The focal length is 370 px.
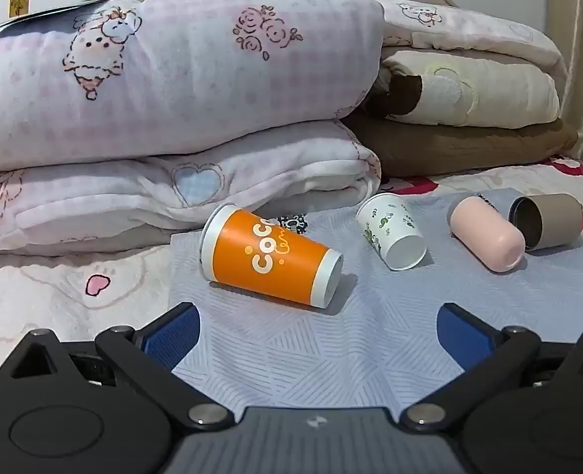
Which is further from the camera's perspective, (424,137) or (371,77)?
(424,137)

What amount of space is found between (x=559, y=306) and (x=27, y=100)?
0.676 meters

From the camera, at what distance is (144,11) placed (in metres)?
0.383

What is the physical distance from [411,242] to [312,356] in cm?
17.7

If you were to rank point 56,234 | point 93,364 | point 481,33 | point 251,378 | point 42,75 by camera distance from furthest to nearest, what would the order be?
point 481,33
point 56,234
point 42,75
point 251,378
point 93,364

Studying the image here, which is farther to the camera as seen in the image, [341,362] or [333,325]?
[333,325]

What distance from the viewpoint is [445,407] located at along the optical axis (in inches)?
2.43

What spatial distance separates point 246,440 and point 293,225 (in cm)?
45.1

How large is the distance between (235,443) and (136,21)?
478 mm

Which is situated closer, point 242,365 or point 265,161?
point 242,365

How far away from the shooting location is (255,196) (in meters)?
0.493

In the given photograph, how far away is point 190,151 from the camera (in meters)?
0.491

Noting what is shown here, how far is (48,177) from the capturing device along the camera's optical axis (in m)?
0.405

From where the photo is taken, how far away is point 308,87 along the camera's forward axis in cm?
46.0

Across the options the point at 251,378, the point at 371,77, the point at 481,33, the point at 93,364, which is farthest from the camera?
the point at 481,33

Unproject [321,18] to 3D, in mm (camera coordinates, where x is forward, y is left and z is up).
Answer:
(427, -36, 287)

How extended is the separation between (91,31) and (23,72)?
3.95 inches

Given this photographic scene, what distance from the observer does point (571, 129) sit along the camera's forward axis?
744mm

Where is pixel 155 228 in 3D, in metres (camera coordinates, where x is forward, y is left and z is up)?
(0.492, 0.189, 0.010)

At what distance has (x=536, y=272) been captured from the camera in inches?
15.89

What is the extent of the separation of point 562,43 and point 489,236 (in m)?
1.218

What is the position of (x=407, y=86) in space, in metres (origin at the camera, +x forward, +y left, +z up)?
(0.599, -0.206, 0.268)

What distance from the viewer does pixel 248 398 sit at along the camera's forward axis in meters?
0.282
